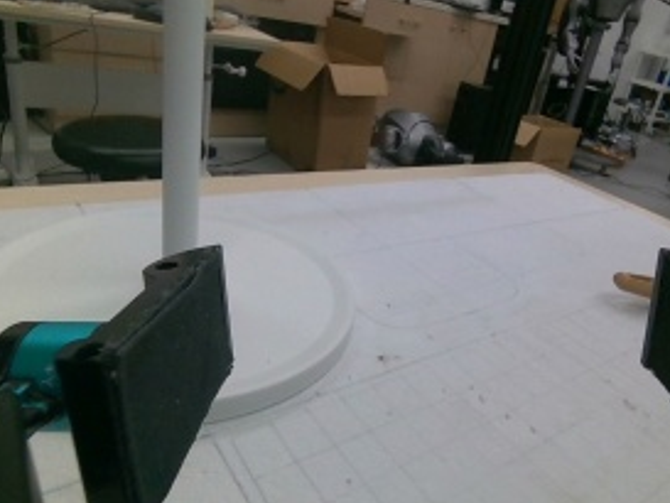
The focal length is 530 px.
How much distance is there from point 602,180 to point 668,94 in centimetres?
230.5

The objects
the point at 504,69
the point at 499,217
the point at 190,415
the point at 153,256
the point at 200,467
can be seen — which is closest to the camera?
the point at 190,415

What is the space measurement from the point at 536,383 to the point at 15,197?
39.4cm

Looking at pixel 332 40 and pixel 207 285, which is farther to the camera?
pixel 332 40

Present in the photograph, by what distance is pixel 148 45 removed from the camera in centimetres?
209.0

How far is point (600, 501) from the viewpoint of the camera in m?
0.230

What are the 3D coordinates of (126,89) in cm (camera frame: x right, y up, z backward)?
(-72.3, 56.8, -193.2)

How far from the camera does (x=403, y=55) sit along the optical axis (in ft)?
9.539

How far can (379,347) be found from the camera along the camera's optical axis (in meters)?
0.313

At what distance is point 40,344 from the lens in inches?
3.05

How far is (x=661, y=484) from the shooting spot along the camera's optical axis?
0.799ft

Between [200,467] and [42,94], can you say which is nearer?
[200,467]

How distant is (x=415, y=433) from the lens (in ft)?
0.836

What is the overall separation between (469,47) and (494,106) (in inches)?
76.18

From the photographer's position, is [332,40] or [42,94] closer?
[42,94]

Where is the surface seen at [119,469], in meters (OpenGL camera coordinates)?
(-0.025, -0.026, -0.066)

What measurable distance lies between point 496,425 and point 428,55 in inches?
120.11

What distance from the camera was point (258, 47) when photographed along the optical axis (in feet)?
5.246

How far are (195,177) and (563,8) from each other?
11.973 ft

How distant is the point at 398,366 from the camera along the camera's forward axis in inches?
11.79

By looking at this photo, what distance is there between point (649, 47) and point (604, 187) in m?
2.518

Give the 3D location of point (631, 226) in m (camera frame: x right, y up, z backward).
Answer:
(0.347, 0.029, -0.590)

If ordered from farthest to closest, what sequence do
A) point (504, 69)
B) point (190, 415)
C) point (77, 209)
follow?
point (504, 69), point (77, 209), point (190, 415)
